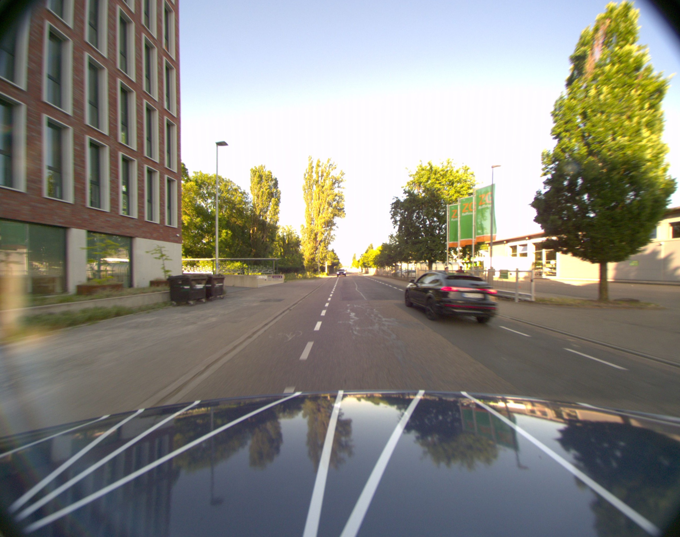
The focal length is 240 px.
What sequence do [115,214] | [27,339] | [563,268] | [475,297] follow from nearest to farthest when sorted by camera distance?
1. [475,297]
2. [27,339]
3. [115,214]
4. [563,268]

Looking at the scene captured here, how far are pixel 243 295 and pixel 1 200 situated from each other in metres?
9.83

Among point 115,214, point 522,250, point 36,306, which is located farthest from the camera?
point 522,250

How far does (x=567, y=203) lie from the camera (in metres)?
10.9

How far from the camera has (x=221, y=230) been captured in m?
48.1

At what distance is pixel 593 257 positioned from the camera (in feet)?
38.0

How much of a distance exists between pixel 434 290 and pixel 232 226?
5267 centimetres

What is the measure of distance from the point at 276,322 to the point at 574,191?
1368cm

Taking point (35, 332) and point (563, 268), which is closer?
point (35, 332)

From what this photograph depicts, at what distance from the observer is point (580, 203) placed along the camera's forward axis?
34.6ft

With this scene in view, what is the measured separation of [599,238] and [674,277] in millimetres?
20699

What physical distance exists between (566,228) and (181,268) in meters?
21.1

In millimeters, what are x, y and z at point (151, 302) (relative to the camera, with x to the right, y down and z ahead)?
(-7502, 1222, 9434)

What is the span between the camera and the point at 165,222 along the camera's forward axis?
45.3 ft

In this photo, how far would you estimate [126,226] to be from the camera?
37.8ft

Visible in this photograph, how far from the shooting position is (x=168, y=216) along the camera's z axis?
14.6 meters

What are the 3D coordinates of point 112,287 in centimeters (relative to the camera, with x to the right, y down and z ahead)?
(-849, 61, 884)

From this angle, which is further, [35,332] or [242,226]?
[242,226]

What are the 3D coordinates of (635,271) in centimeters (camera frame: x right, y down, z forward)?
(2912, 4, 2365)

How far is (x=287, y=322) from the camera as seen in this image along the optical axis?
7.73 meters

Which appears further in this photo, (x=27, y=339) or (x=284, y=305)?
(x=284, y=305)

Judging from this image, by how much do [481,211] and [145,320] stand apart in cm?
1830

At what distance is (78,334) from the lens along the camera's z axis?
20.4ft
